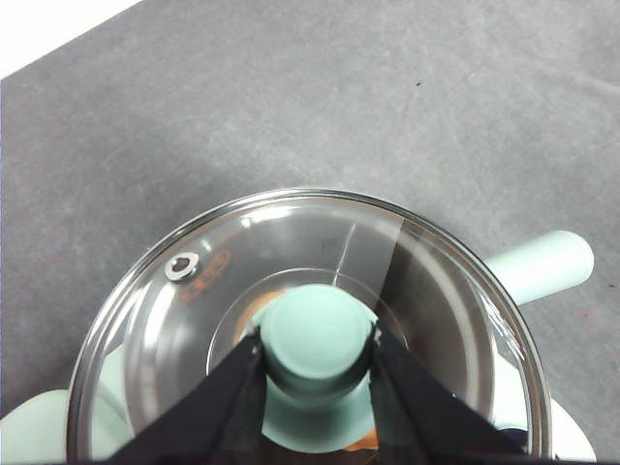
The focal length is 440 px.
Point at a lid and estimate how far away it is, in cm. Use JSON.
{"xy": [324, 251], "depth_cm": 19.0}
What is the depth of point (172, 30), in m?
0.46
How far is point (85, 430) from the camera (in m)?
0.14
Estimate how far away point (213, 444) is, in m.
0.08
